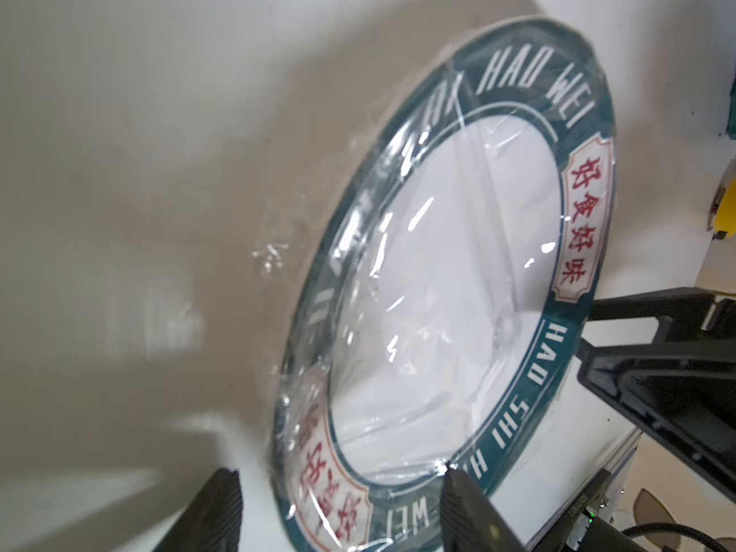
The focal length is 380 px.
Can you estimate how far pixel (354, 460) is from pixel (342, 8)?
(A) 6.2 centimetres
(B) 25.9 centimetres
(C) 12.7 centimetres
C

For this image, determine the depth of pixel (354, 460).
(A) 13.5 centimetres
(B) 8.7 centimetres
A

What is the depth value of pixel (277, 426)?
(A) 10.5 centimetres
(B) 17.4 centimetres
A

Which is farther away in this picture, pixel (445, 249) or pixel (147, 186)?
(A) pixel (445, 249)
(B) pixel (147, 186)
A

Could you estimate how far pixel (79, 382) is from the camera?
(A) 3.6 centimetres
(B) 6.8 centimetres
B

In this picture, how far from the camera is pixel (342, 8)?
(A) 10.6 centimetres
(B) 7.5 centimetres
B

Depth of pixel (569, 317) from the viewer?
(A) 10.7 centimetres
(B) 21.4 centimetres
B

